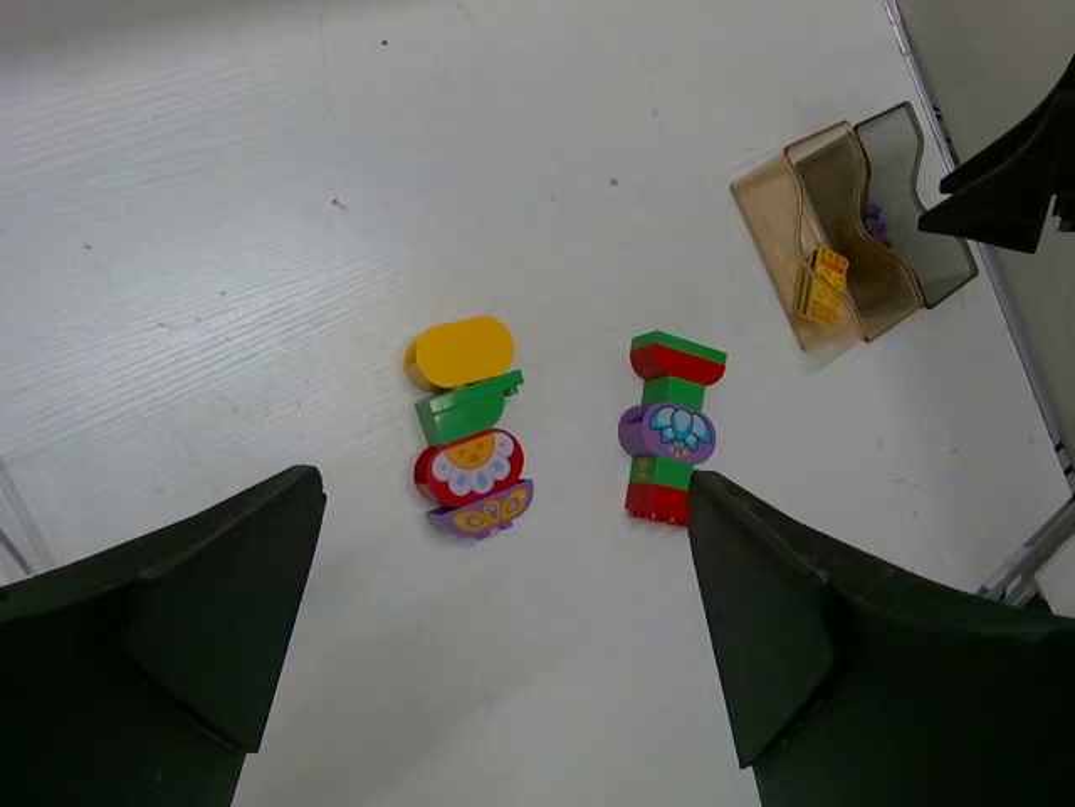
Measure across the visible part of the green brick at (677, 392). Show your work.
Physical size ≈ 4.3 cm
Opposite edges: (644, 390), (704, 394)
Size in the image = √((704 − 644)² + (394 − 390)²) = 60 px
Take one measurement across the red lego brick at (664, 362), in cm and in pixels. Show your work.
Physical size ≈ 7.0 cm
Opposite edges: (629, 359), (725, 369)
Size in the image = √((725 − 629)² + (369 − 359)²) = 97 px
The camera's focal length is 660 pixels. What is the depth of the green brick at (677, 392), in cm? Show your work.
Distance = focal length × physical size / size in the image = 660 × 4.3 / 60 = 47.3 cm
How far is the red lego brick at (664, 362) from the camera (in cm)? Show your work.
Distance = focal length × physical size / size in the image = 660 × 7.0 / 97 = 47.6 cm
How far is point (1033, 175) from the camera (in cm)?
43.0
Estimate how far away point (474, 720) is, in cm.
41.9
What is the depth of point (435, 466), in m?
0.390
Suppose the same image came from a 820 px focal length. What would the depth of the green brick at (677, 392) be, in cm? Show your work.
Distance = focal length × physical size / size in the image = 820 × 4.3 / 60 = 58.8 cm
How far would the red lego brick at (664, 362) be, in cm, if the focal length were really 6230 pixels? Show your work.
Distance = focal length × physical size / size in the image = 6230 × 7.0 / 97 = 449.6 cm
